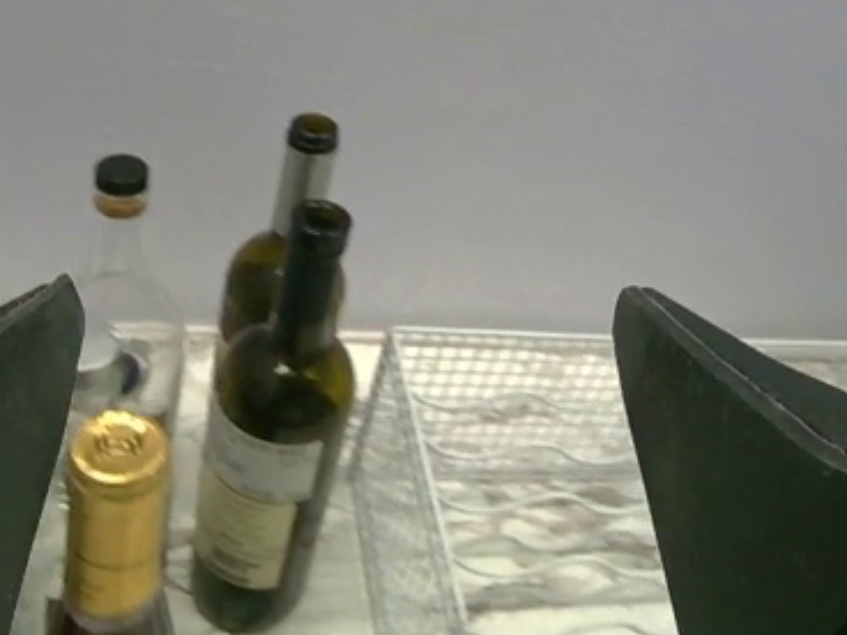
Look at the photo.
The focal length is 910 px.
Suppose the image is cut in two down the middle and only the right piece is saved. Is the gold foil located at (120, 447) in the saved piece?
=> no
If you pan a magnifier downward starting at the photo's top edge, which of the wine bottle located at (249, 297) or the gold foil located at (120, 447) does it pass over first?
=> the wine bottle
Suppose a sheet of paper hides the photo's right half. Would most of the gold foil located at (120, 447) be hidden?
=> no
